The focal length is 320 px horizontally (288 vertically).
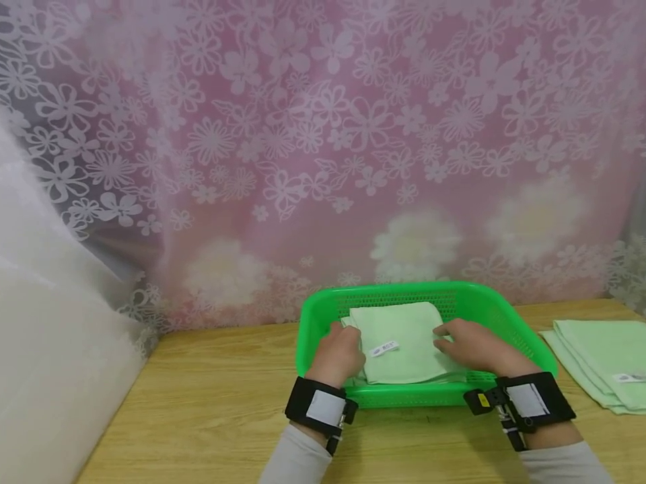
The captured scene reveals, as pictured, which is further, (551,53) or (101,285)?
(101,285)

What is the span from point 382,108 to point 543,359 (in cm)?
46.9

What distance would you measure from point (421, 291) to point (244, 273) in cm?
36.0

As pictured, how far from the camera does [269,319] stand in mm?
725

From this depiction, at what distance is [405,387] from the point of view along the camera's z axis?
1.578 feet

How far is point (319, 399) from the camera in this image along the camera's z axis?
1.212ft

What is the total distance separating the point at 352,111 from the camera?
0.469m

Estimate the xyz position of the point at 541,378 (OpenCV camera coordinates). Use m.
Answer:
(0.240, 0.166, 0.362)

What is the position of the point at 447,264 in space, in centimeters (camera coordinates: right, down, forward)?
(25.0, 4.9, 65.8)

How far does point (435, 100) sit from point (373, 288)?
39.0cm

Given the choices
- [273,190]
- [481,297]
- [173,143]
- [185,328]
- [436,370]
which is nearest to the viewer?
[173,143]

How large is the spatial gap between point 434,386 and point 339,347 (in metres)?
0.170

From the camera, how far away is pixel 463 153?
0.535 meters

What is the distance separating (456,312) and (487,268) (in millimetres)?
118

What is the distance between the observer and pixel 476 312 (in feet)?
2.066

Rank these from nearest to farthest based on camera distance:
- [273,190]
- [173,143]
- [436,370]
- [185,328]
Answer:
[173,143] → [436,370] → [273,190] → [185,328]

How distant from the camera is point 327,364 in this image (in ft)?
1.340

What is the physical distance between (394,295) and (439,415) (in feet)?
0.798

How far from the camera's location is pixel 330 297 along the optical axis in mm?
664

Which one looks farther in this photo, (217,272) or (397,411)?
(217,272)

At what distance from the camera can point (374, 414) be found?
20.23 inches

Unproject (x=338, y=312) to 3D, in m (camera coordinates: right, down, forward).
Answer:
(0.033, 0.165, 0.679)

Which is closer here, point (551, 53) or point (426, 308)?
point (551, 53)
